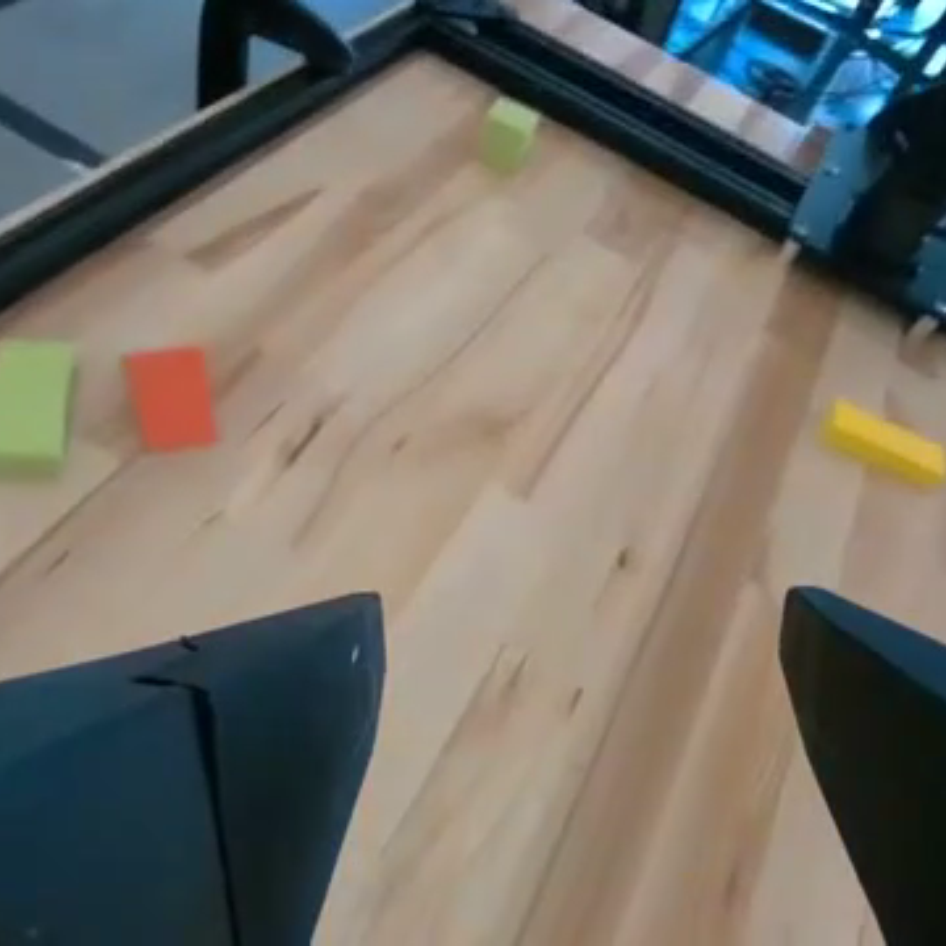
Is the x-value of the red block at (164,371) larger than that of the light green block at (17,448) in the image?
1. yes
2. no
1.
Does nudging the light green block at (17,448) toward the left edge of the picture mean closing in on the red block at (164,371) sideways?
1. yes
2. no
2.
